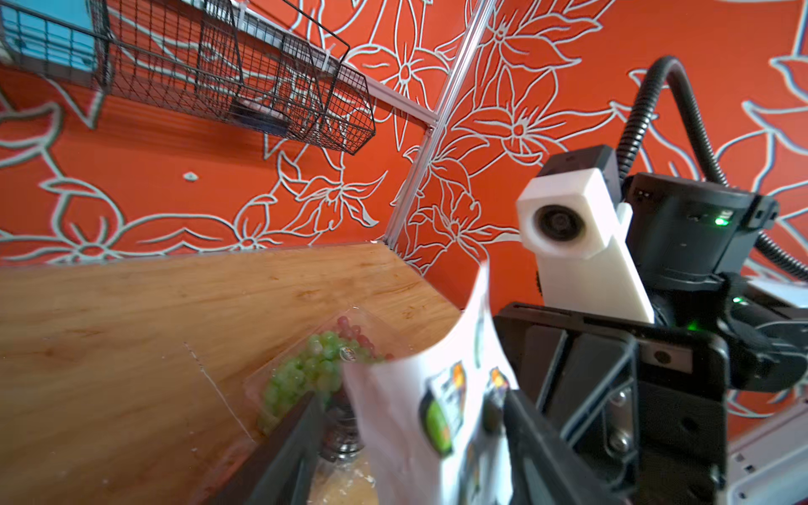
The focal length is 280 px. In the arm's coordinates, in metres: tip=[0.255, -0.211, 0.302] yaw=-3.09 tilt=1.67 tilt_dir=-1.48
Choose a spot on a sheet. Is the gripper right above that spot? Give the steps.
Sheet: pixel (407, 416)
Spot straight below the gripper: (409, 404)
Gap right in the picture: about -0.007 m
Gap up in the picture: about -0.018 m
Picture right, in the arm's axes = (cos(yaw), sin(yaw)) = (cos(-3.09), sin(-3.09)) = (-0.999, -0.052)
Picture up, in the arm's axes = (-sin(yaw), cos(yaw)) = (0.052, -0.999)
Move = gap right * picture right + gap up * picture up = -0.007 * (-0.999, -0.052) + (-0.018) * (0.052, -0.999) = (0.006, 0.018) m
New position = tip + move = (0.255, -0.211) + (0.006, 0.018) = (0.261, -0.193) m
Length of the move = sqrt(0.006^2 + 0.018^2) = 0.019 m
Lined up (within 0.02 m)? 0.019 < 0.02, so yes
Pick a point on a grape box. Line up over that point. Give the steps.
Grape box: pixel (305, 372)
Spot straight below the gripper: (409, 404)
Gap right in the picture: about -0.052 m
Gap up in the picture: about 0.198 m
Picture right, in the arm's axes = (cos(yaw), sin(yaw)) = (cos(-3.09), sin(-3.09)) = (-0.999, -0.052)
Picture up, in the arm's axes = (-sin(yaw), cos(yaw)) = (0.052, -0.999)
Move = gap right * picture right + gap up * picture up = -0.052 * (-0.999, -0.052) + 0.198 * (0.052, -0.999) = (0.062, -0.195) m
New position = tip + move = (0.255, -0.211) + (0.062, -0.195) = (0.317, -0.406) m
Length of the move = sqrt(0.062^2 + (-0.195)^2) = 0.205 m
Lined up before the move (within 0.02 m)? 0.205 >= 0.02, so no
